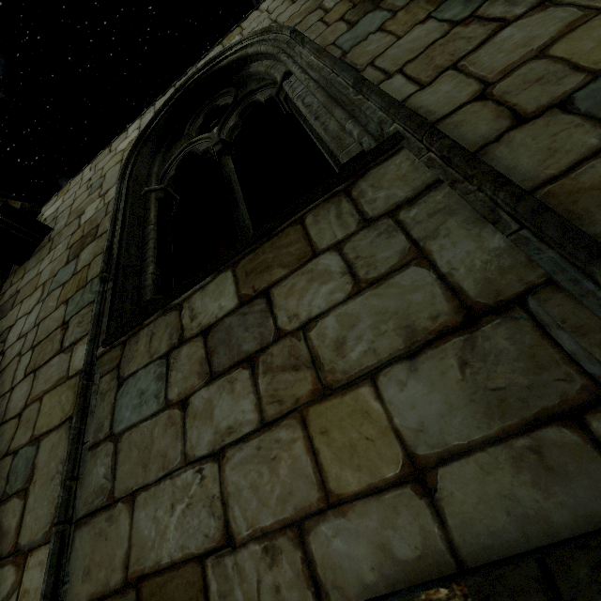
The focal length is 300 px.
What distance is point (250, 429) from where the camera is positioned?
1.34 meters

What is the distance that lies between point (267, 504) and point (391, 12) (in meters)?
3.44

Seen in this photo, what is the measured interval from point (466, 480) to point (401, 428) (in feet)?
0.74

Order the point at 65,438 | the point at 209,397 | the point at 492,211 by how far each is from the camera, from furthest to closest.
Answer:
the point at 65,438 → the point at 209,397 → the point at 492,211

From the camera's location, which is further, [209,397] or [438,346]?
[209,397]

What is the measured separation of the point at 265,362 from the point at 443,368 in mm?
792

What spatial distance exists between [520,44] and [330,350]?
187cm

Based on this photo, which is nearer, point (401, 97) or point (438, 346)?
point (438, 346)

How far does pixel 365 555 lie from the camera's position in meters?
0.94

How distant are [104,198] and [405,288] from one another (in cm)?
426

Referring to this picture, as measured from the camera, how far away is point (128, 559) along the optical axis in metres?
1.35

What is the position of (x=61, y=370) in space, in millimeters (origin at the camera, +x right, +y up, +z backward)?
(-1939, -567, -2438)

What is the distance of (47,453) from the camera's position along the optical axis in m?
2.03

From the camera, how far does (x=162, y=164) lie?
417 centimetres

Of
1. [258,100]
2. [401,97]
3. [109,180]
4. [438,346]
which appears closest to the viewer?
[438,346]

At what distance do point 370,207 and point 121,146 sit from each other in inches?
194

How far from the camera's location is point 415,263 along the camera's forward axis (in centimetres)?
129

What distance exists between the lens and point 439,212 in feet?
4.43

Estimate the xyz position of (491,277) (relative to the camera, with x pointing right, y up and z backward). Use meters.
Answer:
(0.71, 0.09, -1.12)

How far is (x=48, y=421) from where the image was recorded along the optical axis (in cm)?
219

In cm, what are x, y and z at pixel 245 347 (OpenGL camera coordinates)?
(-29, -25, -157)

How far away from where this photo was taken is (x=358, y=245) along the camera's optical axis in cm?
150

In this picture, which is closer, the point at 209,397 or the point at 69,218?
the point at 209,397
